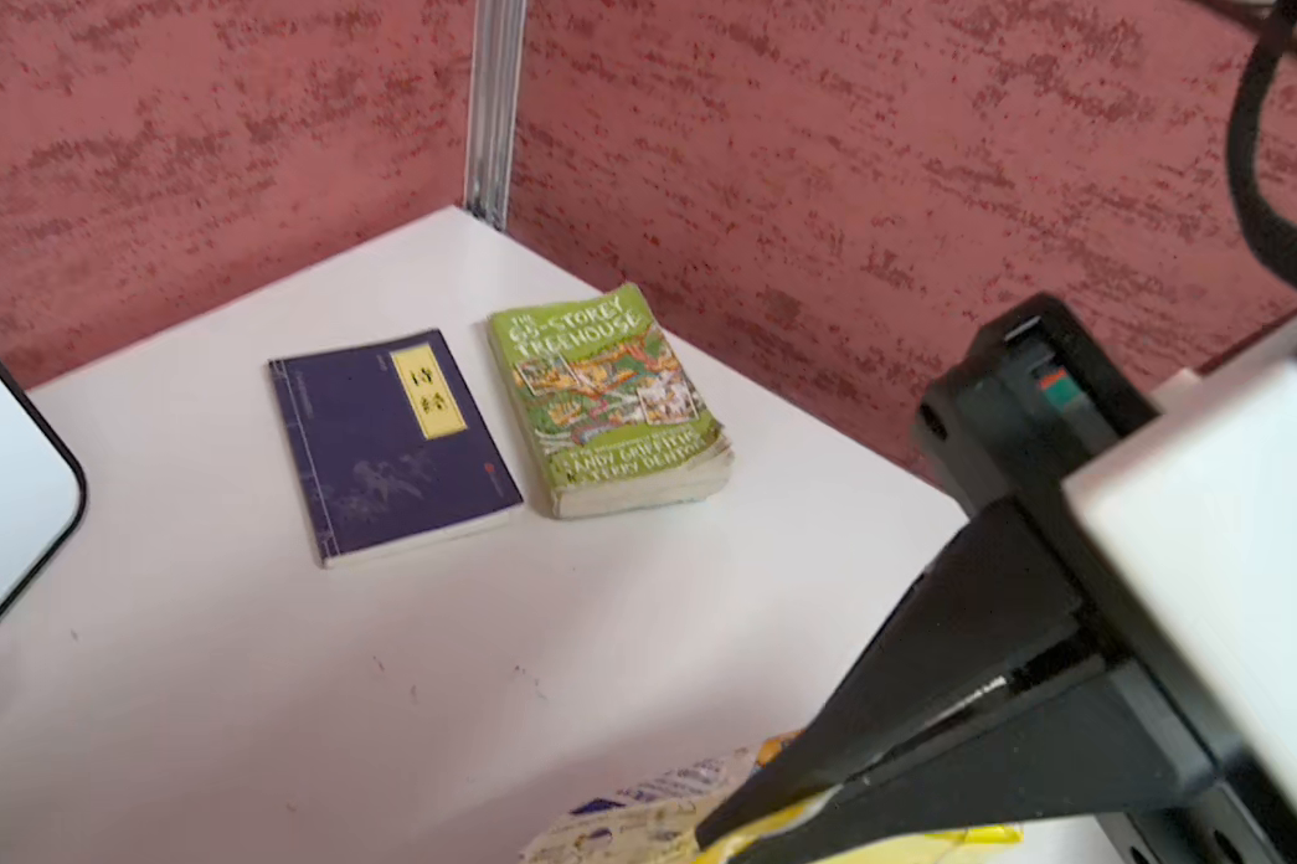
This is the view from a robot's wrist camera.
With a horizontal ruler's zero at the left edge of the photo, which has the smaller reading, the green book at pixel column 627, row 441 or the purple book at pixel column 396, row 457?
the purple book
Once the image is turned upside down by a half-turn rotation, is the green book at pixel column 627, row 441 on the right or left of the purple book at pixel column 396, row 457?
left
